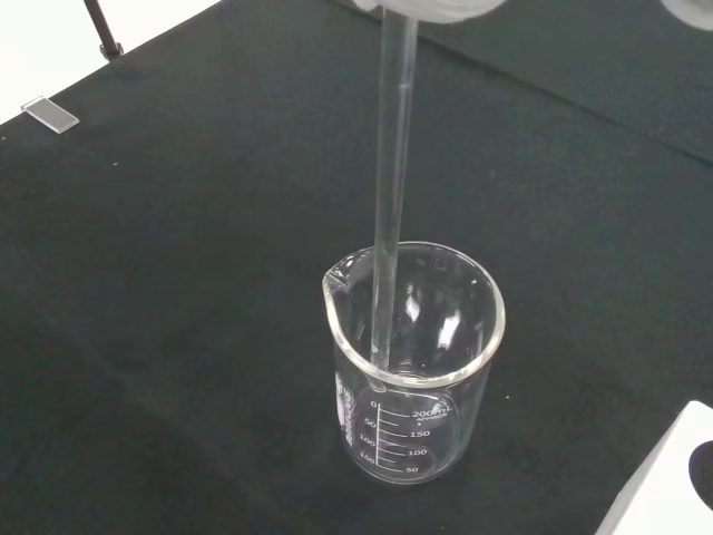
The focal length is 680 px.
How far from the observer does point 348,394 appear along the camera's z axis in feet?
0.92

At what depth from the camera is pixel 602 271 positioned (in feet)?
1.31

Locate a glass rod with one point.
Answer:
[389,190]

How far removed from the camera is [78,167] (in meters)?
0.46

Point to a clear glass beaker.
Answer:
[413, 358]

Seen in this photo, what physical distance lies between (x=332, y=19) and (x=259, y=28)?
62mm

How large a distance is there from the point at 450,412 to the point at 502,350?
105 millimetres

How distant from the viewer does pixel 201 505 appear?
312mm

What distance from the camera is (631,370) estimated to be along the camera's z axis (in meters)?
0.36

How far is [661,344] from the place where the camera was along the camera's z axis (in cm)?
36.7

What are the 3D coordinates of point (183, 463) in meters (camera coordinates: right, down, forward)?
(-0.084, 0.092, 0.325)

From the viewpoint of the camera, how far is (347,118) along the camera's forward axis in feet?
1.61

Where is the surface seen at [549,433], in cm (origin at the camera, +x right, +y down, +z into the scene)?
(9.3, 8.0, 33.4)

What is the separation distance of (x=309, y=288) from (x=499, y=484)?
0.15 meters

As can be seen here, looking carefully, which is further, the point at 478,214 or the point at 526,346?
the point at 478,214

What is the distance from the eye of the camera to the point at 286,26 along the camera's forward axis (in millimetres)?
570

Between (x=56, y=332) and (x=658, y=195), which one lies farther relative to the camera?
(x=658, y=195)

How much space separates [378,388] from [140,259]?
21.1 centimetres

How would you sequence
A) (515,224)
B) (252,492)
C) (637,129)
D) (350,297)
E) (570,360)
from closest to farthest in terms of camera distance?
(350,297), (252,492), (570,360), (515,224), (637,129)
